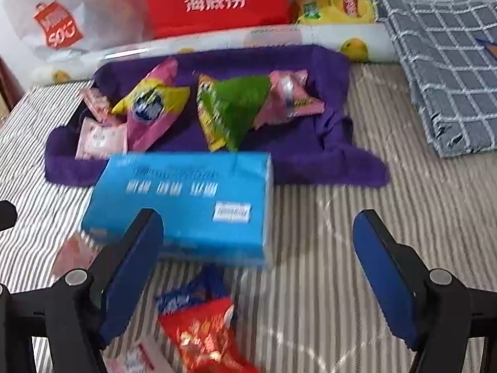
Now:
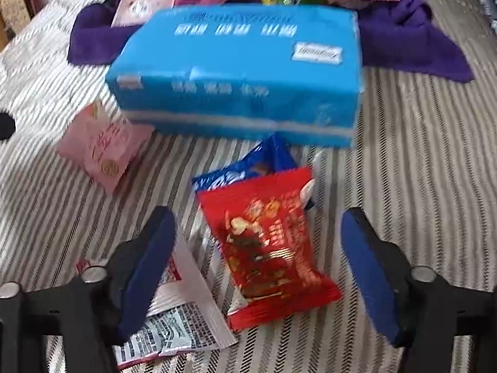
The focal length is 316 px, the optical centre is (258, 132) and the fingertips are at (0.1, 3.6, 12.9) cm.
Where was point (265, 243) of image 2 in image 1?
[202, 349]
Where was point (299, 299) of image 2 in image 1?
out of view
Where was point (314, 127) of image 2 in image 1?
[238, 260]
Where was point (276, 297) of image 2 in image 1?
out of view
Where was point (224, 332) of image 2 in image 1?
out of view
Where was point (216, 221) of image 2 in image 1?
[171, 334]
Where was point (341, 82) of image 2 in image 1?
[249, 238]
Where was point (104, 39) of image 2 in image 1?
[73, 168]
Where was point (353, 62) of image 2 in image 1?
[259, 218]
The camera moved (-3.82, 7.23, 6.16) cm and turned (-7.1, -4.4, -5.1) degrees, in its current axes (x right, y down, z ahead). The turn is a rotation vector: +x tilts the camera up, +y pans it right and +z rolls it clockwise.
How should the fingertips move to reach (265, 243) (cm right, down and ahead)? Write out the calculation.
Match in image 1: (202, 349)
Lens distortion: too large to triangulate
Depth by eye: about 13.3 cm
Right of the camera: about 0.3 cm
Down from the camera: about 4.9 cm
From the fingertips = (right, down, depth) - fingertips = (0.3, 4.9, 13.3) - (0.1, 3.6, 12.9) = (0.2, 1.3, 0.4) cm
Would closing now pinch that exact spot? maybe
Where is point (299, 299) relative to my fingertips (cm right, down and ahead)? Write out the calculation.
Match in image 1: out of view, so can't triangulate
Depth by eye: about 13.1 cm
Right of the camera: about 1.9 cm
Down from the camera: about 7.8 cm
From the fingertips = (right, down, depth) - fingertips = (1.9, 7.8, 13.1) - (0.1, 3.6, 12.9) = (1.8, 4.2, 0.2) cm
Would closing now pinch that exact spot? no
